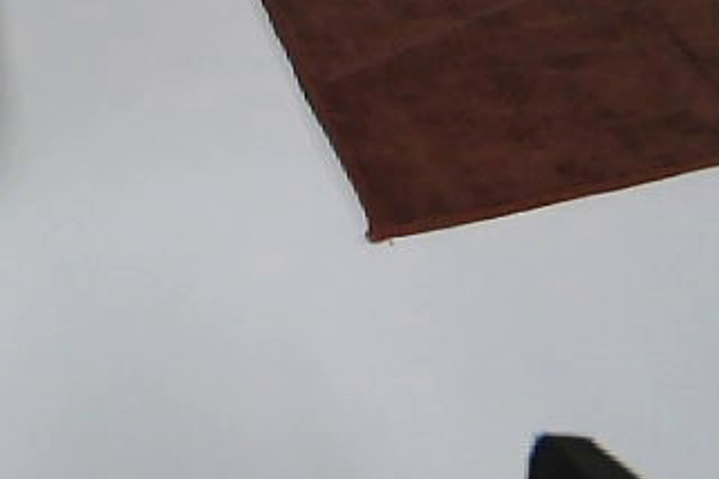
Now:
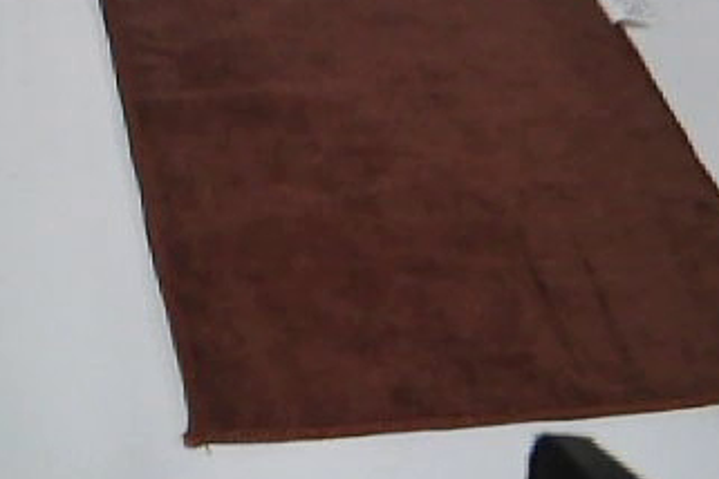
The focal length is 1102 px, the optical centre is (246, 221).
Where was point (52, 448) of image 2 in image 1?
[252, 261]
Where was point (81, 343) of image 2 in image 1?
[260, 178]
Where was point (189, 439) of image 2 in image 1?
[372, 236]
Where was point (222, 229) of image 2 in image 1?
[368, 66]
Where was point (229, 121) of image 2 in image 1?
out of view
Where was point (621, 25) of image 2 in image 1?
out of view
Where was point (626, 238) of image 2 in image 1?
out of view
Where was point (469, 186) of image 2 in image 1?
out of view
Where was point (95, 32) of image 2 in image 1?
out of view
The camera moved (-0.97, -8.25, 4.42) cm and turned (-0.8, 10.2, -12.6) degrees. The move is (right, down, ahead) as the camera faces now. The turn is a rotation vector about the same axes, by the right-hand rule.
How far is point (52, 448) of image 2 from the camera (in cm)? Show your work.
Match in image 1: (252, 261)
Lens distortion: small
Corrected for the turn = (252, 261) rotated by (0.8, -10.2, 12.6) degrees = (48, 225)
Disparity in y = 225 - 448 = -223 px
Pixels from centre = 225 - 221 = 4 px
Depth = (focal length * move down - pixels from centre * move ahead) / disparity = (1102 * (-8.25) - 4 * 4.42) / (-223) = (-9091.5 - 17.68) / (-223) = -9109.18 / (-223) = 40.8 cm
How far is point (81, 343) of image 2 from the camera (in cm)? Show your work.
Match in image 1: (260, 178)
Lens distortion: small
Corrected for the turn = (260, 178) rotated by (0.8, -10.2, 12.6) degrees = (75, 144)
Disparity in y = 144 - 343 = -199 px
Pixels from centre = 144 - 221 = -77 px
Depth = (focal length * move down - pixels from centre * move ahead) / disparity = (1102 * (-8.25) - (-77) * 4.42) / (-199) = (-9091.5 - (-340.34)) / (-199) = -8751.16 / (-199) = 44.0 cm
